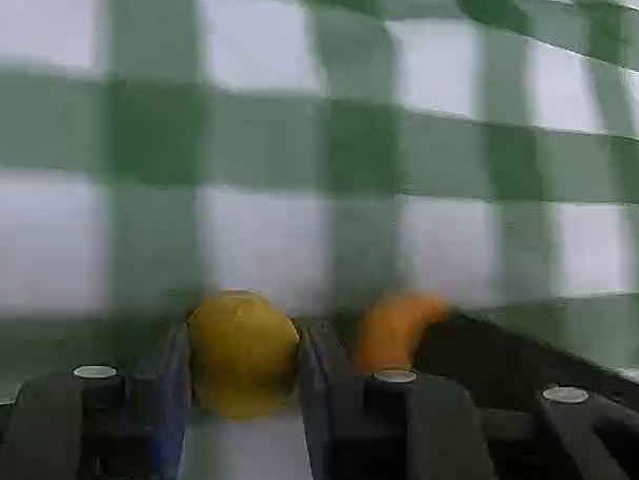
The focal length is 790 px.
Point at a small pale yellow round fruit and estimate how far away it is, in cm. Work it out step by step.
Pixel: (243, 337)
Edge pixels: (239, 291), (251, 417)
Size in pixels = √((251 - 239)² + (417 - 291)²) = 127 px
True size ≈ 2.5 cm
Distance from the camera = focal length × true size / size in pixels = 790 × 2.5 / 127 = 15.6 cm
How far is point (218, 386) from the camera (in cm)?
14.4
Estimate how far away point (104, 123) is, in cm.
19.3
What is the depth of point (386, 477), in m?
0.097
